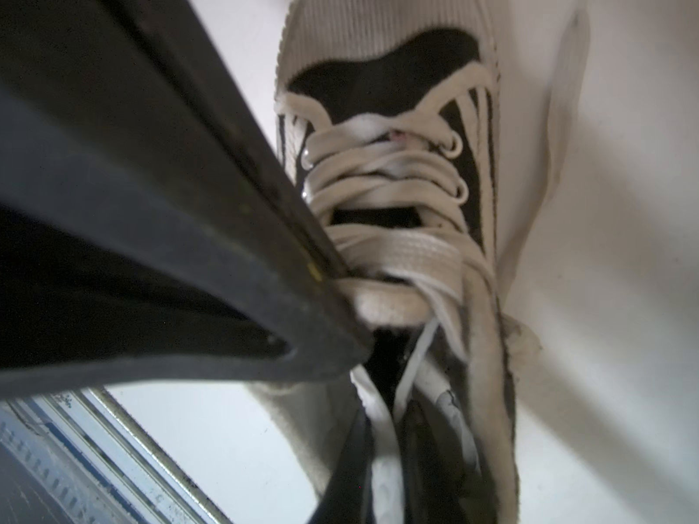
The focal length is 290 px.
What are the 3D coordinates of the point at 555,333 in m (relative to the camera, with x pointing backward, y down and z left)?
(-0.137, 0.033, -0.103)

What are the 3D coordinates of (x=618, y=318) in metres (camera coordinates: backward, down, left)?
(-0.126, 0.025, -0.127)

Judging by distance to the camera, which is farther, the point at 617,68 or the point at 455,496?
the point at 617,68

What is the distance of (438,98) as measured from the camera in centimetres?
9.3

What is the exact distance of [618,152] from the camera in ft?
0.375

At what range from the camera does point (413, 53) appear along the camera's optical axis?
0.317 ft

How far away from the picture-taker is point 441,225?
0.080m

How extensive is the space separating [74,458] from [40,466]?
0.045 metres

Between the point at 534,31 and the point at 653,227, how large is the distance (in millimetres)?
95

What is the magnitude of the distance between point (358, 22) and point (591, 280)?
14.3 cm

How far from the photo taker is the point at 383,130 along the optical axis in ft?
0.304

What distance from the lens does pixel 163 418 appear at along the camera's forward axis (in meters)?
0.235

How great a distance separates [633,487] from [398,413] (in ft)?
0.530

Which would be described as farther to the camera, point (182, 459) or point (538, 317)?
point (182, 459)

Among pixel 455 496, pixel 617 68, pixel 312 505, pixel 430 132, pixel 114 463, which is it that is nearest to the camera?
pixel 455 496

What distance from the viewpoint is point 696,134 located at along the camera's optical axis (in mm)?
105

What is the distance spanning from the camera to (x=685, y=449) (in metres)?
0.127
